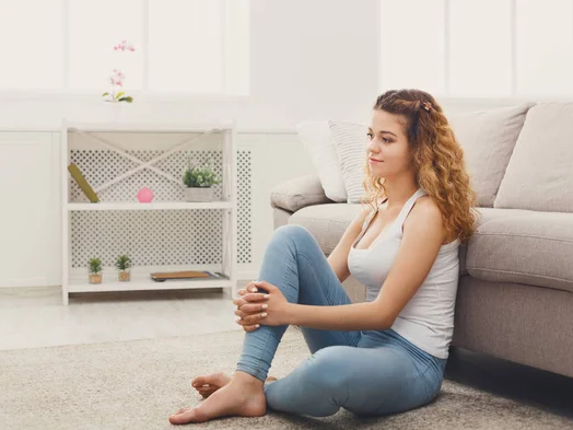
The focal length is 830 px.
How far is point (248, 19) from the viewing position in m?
4.47

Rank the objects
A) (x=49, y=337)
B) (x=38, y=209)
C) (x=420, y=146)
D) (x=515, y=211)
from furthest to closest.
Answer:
(x=38, y=209), (x=49, y=337), (x=515, y=211), (x=420, y=146)

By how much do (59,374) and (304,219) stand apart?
1.14 m

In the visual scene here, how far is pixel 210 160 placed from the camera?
4.45m

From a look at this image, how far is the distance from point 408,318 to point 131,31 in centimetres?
300

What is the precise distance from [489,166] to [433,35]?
2204 millimetres

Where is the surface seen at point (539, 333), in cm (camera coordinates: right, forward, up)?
(61, 199, -28)

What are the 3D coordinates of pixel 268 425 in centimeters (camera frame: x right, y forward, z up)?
(-4, 189, -48)

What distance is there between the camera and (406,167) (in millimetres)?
2015

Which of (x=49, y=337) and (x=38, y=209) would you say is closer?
(x=49, y=337)

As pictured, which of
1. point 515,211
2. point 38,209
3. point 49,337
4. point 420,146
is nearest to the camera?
point 420,146

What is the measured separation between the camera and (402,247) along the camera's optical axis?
189 cm

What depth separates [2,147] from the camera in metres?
4.19

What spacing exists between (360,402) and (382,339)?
214 mm

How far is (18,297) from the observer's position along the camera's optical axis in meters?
4.22

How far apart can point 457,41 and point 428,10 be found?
0.26m

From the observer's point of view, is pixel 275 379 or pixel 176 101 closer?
pixel 275 379

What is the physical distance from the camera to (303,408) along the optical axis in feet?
6.09

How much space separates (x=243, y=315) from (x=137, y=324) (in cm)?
163

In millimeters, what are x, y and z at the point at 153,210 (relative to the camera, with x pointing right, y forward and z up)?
(-705, 4421, 23)

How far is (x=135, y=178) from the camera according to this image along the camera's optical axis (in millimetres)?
4394

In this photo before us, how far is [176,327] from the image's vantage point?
334cm

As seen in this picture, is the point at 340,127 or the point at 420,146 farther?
the point at 340,127
